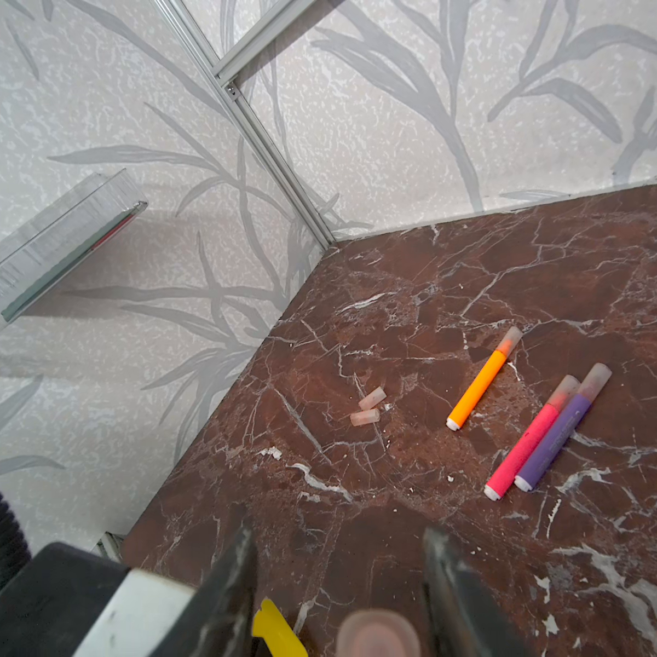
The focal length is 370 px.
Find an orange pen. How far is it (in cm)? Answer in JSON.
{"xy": [499, 357], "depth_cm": 41.4}
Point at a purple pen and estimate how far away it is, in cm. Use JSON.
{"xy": [562, 430], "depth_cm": 32.9}
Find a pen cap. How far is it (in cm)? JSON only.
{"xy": [598, 375], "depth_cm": 34.2}
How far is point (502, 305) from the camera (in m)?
0.475
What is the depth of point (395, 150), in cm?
66.9
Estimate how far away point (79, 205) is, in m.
0.508
